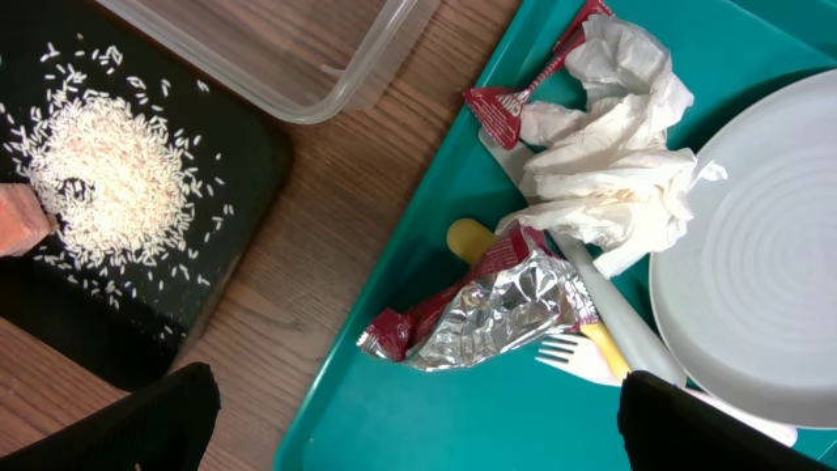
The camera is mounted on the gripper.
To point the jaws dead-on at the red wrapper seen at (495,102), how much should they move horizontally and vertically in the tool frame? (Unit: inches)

1.4 to the right, 1.6 up

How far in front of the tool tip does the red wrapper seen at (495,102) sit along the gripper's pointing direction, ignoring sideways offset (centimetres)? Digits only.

14.3

